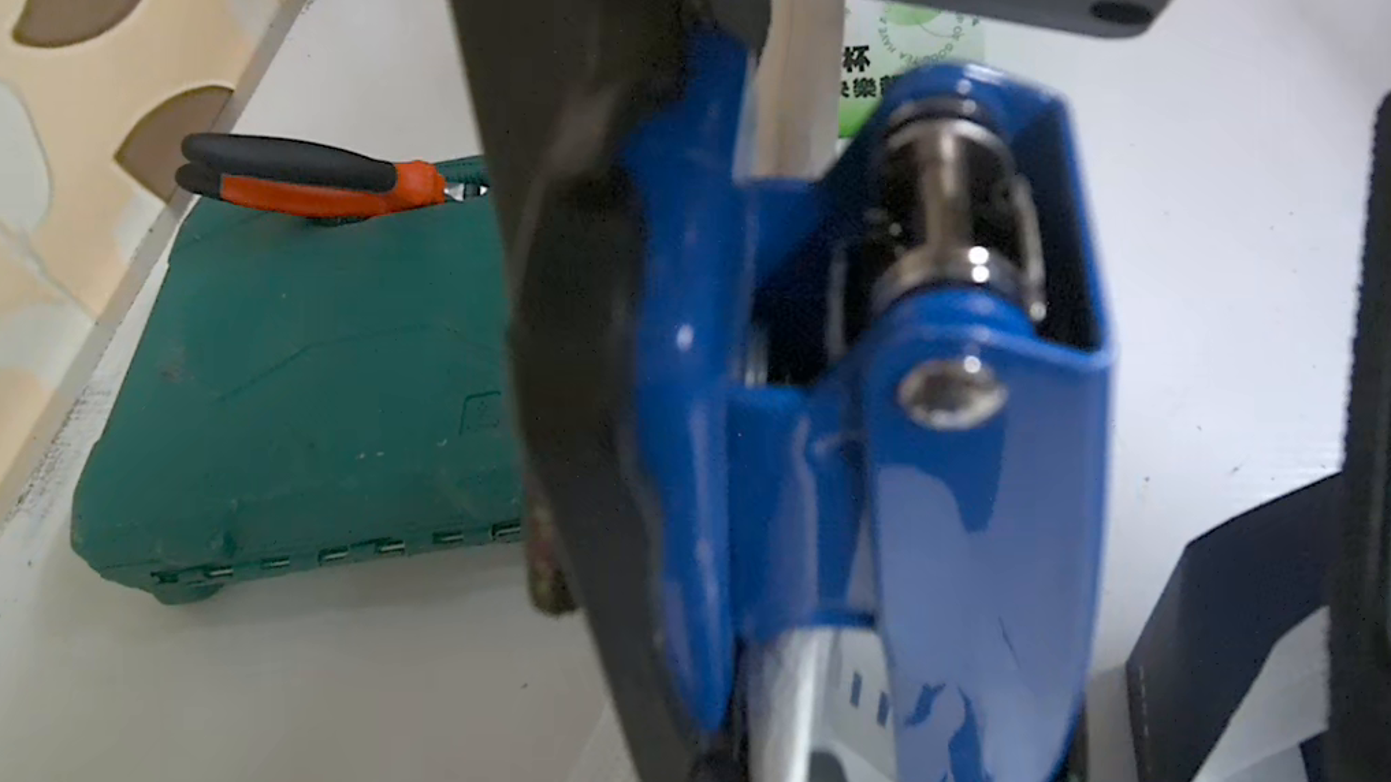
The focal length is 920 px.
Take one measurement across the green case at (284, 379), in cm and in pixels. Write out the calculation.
Physical size: about 15.9 cm
Opposite edges: (271, 214), (301, 569)
Size in the image = sqrt((301 - 271)^2 + (569 - 214)^2) = 356 px
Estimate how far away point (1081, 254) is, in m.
0.079
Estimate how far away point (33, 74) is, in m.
0.489
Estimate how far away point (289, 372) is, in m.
0.384
